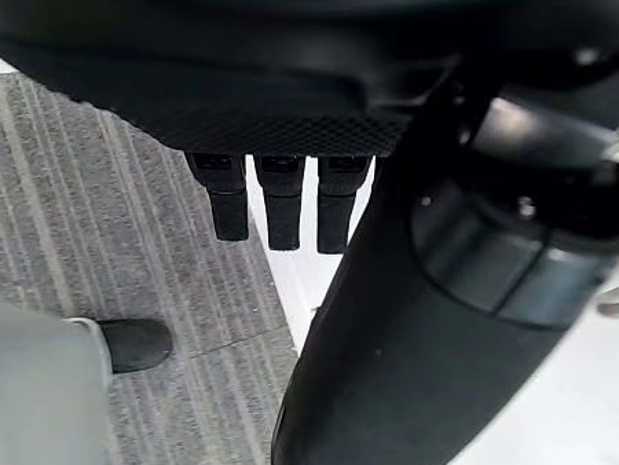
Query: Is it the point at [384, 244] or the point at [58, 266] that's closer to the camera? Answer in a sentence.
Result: It looks like the point at [384, 244] is nearer.
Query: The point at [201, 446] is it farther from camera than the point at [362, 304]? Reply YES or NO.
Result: YES
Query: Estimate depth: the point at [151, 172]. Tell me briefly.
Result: 23.2 inches or so.
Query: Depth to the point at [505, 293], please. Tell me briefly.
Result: Depth: 1.9 inches.
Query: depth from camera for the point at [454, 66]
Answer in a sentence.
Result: It's about 2.0 inches away.
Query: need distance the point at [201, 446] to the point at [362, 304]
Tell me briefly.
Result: Estimated: 21.7 inches.
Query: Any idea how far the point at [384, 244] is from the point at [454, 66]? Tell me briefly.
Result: 0.9 inches or so.
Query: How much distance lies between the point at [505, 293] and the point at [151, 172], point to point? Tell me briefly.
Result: About 23.6 inches apart.
